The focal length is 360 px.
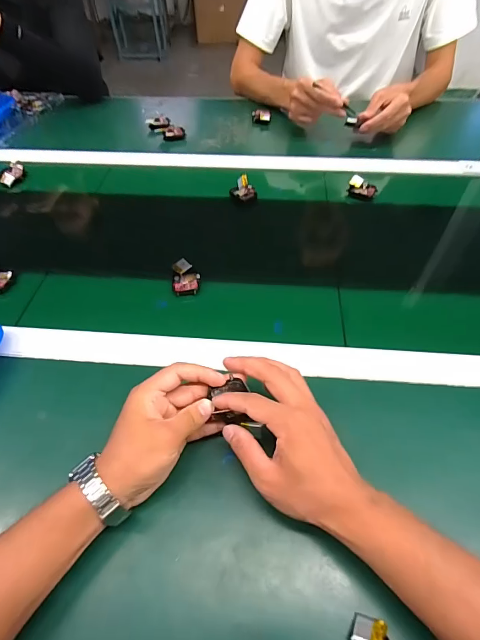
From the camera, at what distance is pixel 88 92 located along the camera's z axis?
0.915 m

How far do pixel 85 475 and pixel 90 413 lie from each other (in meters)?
0.108

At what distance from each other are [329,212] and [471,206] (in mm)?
426

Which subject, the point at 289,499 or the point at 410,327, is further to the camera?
the point at 410,327

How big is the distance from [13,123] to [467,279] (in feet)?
3.390

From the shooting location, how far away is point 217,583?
0.955ft

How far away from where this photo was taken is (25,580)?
0.817ft

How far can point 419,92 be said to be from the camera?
30.84 inches

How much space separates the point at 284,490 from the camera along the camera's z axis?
0.271m

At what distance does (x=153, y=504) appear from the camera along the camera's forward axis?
320mm

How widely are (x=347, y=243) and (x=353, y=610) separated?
0.964 meters

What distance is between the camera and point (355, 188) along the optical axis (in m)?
0.615

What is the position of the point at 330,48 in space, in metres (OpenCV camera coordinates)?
(0.202, -0.610, 0.813)

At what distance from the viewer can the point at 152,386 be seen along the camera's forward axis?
1.037 feet

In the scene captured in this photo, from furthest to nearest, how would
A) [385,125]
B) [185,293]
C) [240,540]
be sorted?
1. [385,125]
2. [185,293]
3. [240,540]

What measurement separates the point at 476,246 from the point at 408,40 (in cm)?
48.2

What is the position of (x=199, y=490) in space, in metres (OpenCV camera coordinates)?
(-0.036, 0.154, 0.326)

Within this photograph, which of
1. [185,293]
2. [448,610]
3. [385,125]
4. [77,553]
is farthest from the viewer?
[385,125]

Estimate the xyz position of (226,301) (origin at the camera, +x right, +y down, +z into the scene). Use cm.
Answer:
(-1.9, -2.5, 50.0)

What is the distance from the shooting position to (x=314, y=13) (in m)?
0.769

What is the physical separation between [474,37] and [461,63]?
138 millimetres

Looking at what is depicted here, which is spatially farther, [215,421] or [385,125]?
[385,125]

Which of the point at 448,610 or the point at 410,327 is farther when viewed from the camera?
the point at 410,327
